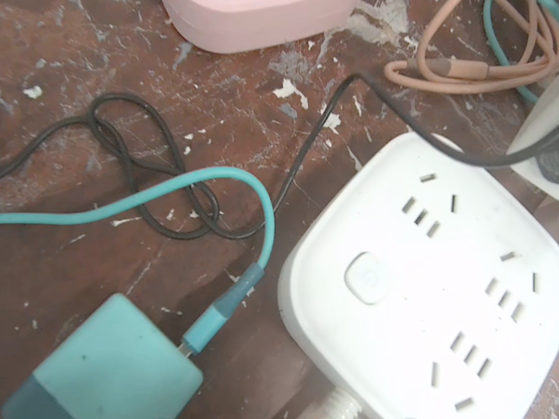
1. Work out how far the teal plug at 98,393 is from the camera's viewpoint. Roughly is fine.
approximately 12 cm
